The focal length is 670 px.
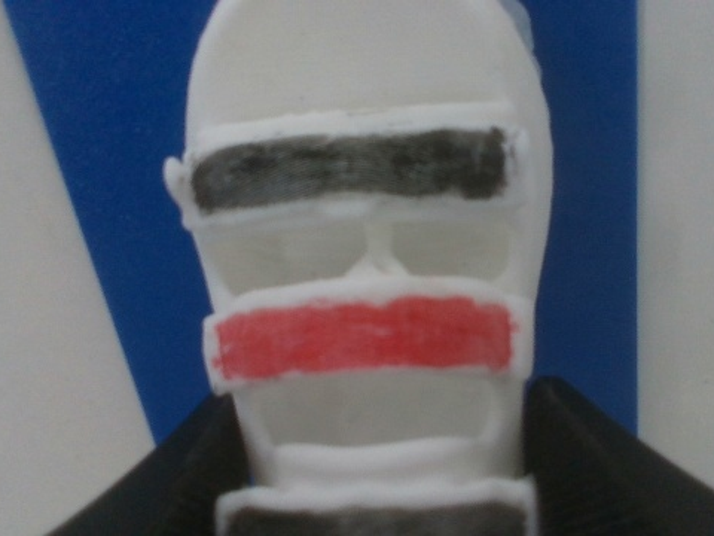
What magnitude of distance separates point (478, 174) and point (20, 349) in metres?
0.118

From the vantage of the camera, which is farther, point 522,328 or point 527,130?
point 522,328

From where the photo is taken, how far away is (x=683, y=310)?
155 millimetres

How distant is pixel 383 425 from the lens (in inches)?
3.13

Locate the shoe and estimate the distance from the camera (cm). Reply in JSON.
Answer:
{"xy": [362, 268], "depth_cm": 7.9}

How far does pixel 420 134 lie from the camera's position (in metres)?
0.076

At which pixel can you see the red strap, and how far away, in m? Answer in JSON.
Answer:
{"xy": [362, 338], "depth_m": 0.075}

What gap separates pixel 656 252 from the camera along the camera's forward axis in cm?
14.8

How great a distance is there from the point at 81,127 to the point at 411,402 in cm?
9.2

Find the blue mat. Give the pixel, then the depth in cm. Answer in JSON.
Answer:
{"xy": [122, 179], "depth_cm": 13.9}

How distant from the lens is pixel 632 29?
127mm

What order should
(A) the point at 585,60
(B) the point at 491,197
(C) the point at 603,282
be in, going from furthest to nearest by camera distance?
1. (C) the point at 603,282
2. (A) the point at 585,60
3. (B) the point at 491,197

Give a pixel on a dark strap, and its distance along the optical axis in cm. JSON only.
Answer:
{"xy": [351, 171], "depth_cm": 7.6}

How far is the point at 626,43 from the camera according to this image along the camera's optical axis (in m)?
0.129

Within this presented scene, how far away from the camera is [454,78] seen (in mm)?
79

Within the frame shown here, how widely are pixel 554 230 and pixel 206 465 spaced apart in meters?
0.090

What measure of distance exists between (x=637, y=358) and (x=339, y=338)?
0.360ft

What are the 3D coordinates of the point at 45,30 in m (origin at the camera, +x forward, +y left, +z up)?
(0.125, 0.057, 0.043)

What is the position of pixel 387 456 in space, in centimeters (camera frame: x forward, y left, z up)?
(8.0, -0.4, -2.2)

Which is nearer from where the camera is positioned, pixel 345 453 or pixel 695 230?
pixel 345 453

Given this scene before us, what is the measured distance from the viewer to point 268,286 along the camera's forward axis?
82 millimetres
